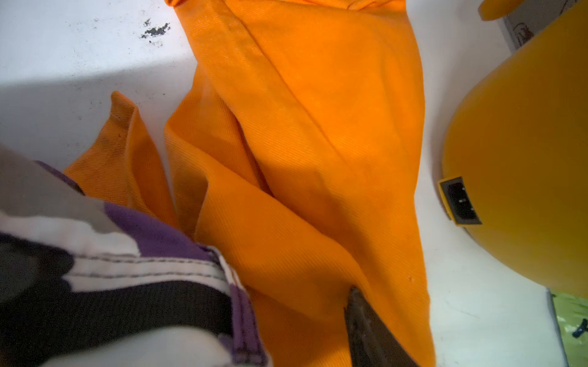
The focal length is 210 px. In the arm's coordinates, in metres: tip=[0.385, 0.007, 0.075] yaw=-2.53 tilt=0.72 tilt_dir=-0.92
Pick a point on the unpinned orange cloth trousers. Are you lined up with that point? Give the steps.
Unpinned orange cloth trousers: pixel (295, 125)
Where the gripper would land, going straight down: (296, 275)
Gap right in the image ≈ 0.000 m
Gap up in the image ≈ 0.087 m
Image right, in the arm's axes = (cos(yaw), sin(yaw)) = (cos(-2.53), sin(-2.53)) = (-0.819, -0.574)
Image up, in the arm's axes = (-sin(yaw), cos(yaw)) = (0.574, -0.819)
Move = gap right * image right + gap up * image up = 0.000 * (-0.819, -0.574) + 0.087 * (0.574, -0.819) = (0.050, -0.071) m
Goal = tip + move = (0.385, 0.007) + (0.050, -0.071) = (0.435, -0.064) m
Distance to move = sqrt(0.050^2 + (-0.071)^2) = 0.087 m
Lined up (within 0.02 m)? 0.087 >= 0.02, so no
